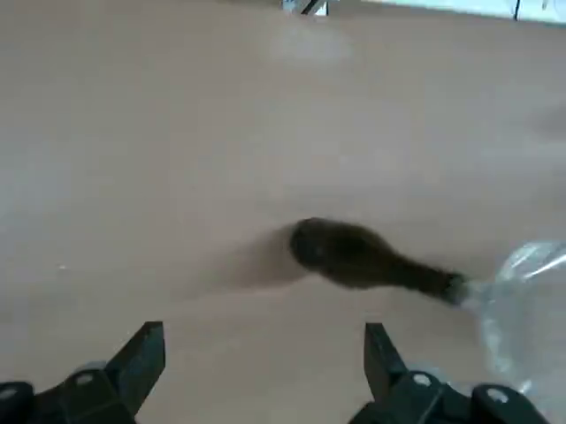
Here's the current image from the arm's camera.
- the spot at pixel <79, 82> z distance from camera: 0.440 meters.
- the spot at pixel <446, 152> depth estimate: 0.652 meters.
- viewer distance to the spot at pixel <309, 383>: 0.578 meters.
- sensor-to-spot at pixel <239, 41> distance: 0.507 meters.
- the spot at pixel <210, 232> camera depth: 0.509 meters.
